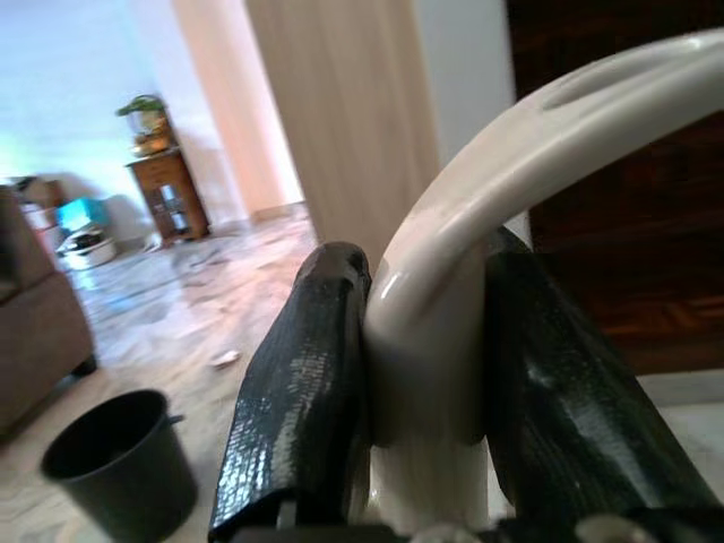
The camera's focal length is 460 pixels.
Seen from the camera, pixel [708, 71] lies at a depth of 8.5 cm.
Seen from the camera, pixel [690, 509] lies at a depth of 8.0 cm.
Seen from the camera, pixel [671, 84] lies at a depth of 8.8 cm.
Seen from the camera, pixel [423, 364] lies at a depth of 6.7 cm.
